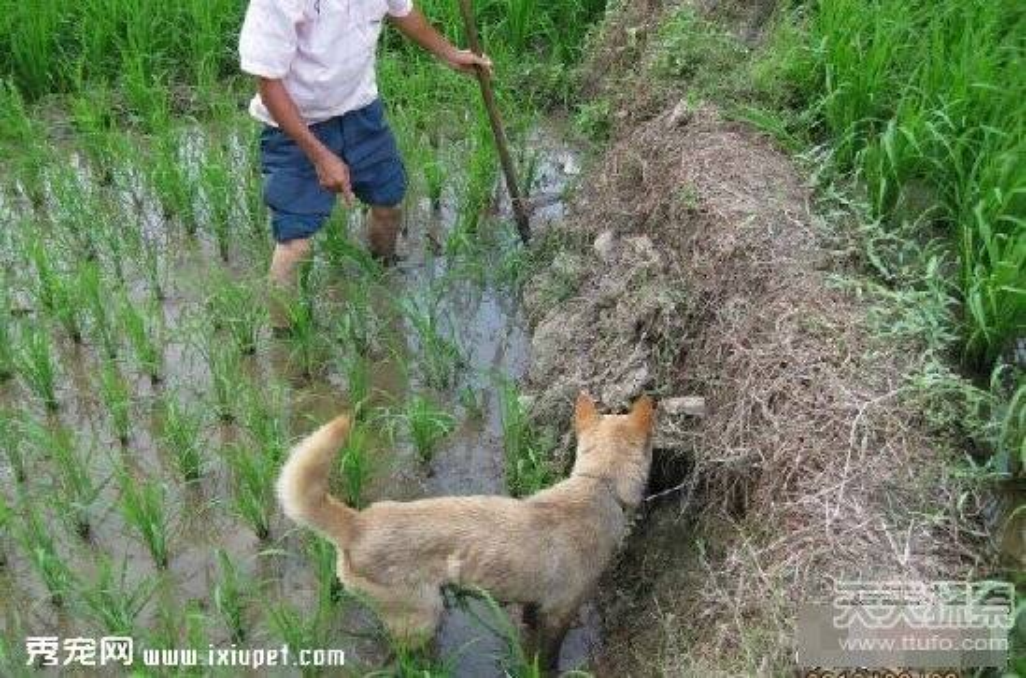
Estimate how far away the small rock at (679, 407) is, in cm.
317.6
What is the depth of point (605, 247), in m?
4.117
